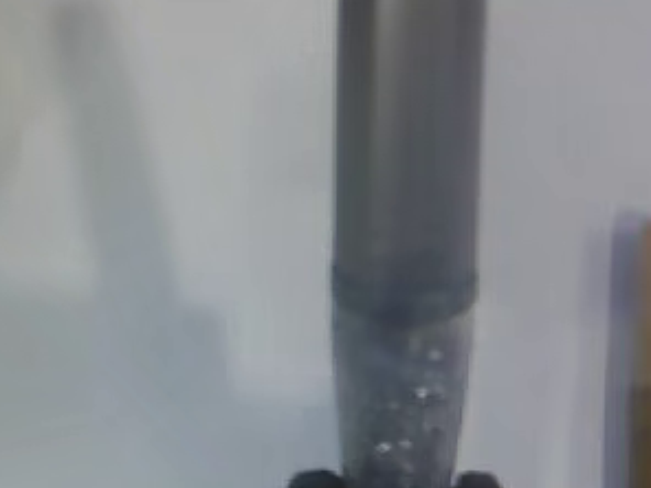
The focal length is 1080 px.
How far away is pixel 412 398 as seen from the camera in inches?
4.00

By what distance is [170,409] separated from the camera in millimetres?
206

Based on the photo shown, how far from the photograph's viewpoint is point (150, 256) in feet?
0.688

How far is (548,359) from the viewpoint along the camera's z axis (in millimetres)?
210

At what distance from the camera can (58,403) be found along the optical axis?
20.6 centimetres

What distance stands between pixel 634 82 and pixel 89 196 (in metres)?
0.111

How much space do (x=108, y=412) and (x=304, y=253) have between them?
0.156 ft

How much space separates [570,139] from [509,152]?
0.042 ft

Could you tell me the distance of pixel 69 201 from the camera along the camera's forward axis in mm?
211

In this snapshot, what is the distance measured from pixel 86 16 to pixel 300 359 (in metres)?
0.079

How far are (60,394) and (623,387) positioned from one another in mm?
108

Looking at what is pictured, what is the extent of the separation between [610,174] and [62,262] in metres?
0.109

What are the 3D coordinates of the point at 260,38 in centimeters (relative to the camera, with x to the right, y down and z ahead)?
(-1.3, -4.1, 21.6)

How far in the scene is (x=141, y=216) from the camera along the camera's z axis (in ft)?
0.691

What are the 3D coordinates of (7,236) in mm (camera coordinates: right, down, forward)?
(-60, -1, 209)

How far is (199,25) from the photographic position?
8.50 inches

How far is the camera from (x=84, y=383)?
20.6cm

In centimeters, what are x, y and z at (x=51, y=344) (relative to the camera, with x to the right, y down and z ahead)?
(-5.2, 1.9, 20.7)
